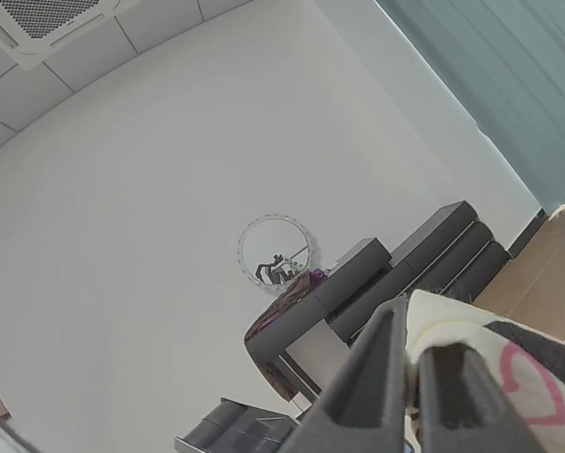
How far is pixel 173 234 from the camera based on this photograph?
236.3 cm

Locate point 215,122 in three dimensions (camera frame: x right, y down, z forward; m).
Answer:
(-0.516, -0.727, 2.399)

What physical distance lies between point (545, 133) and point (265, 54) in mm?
2161

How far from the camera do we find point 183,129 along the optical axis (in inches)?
94.77

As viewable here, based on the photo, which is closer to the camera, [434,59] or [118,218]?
[434,59]

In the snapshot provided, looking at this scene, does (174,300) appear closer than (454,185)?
No

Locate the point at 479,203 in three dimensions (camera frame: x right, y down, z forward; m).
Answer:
(1.308, -0.103, 1.947)

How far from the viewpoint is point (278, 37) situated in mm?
2418

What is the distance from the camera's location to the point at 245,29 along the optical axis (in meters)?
2.44

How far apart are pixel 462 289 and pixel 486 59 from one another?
1491 mm

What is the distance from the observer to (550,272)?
1.44 m

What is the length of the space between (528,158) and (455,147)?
529 millimetres

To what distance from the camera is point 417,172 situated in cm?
226.9

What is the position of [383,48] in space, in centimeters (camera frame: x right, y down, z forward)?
(66.5, -124.9, 201.0)

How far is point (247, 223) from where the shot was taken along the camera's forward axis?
234.4 centimetres

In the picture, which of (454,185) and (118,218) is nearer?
(454,185)

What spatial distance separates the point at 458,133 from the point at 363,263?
1.12 m

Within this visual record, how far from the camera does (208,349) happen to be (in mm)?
2306

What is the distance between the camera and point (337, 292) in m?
1.94

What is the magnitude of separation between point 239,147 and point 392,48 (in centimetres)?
132.8

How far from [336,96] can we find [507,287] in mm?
1832
